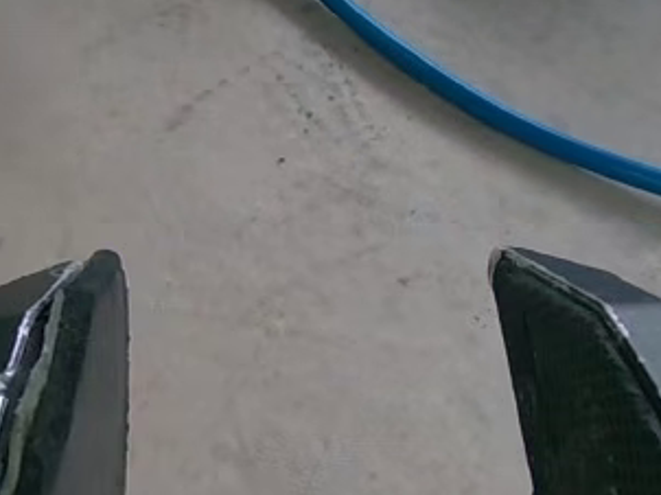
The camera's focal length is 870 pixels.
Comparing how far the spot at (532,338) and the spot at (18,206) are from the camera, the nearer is the spot at (532,338).
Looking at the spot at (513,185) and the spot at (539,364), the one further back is the spot at (513,185).
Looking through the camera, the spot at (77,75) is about 7 inches away.
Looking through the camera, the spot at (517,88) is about 8 inches away.
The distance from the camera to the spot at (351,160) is 7 inches.
